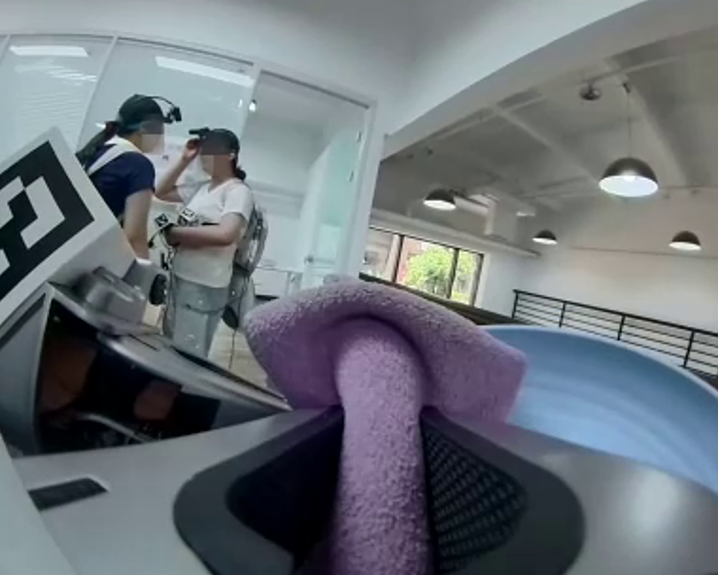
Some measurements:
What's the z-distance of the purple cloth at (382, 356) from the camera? 10 centimeters
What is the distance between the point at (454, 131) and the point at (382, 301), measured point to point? 485 centimeters
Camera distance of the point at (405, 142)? 229 centimeters
